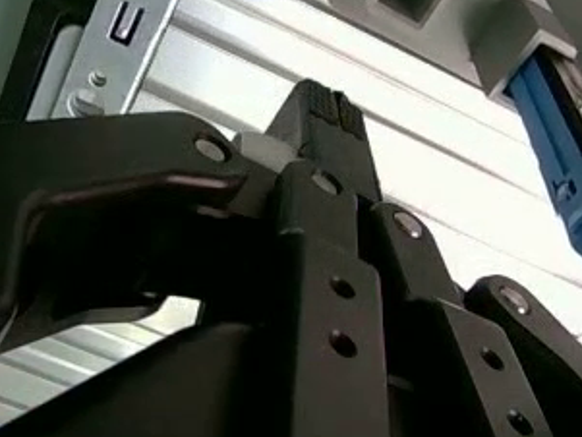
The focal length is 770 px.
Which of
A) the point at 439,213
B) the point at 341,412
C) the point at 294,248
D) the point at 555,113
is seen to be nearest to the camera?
the point at 341,412

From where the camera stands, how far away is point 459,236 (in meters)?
0.436

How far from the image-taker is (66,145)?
9.8 cm

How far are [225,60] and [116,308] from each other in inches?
11.35

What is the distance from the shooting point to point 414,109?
0.390 meters

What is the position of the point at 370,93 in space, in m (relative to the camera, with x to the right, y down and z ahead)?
(0.040, -0.063, 0.385)

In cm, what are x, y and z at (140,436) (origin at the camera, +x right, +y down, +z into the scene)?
(-1.4, 2.0, 7.2)

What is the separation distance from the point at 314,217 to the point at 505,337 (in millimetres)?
31

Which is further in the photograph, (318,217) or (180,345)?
(318,217)

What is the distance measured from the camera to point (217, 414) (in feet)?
0.258

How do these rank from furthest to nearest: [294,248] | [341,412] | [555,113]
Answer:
1. [555,113]
2. [294,248]
3. [341,412]

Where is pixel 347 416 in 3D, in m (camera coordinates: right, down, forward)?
(0.005, 0.019, 0.075)

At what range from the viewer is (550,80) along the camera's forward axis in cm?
31.0

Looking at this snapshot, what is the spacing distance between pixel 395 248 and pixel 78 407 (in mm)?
61

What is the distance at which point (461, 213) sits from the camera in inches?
16.81

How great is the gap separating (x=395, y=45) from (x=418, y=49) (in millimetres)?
11

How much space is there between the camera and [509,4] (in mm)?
346

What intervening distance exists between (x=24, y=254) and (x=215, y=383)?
0.97 inches

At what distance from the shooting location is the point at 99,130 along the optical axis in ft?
0.343

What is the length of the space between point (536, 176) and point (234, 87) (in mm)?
167

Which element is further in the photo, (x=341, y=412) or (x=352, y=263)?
(x=352, y=263)

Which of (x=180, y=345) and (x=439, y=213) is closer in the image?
(x=180, y=345)

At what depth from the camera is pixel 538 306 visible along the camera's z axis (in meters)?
0.125
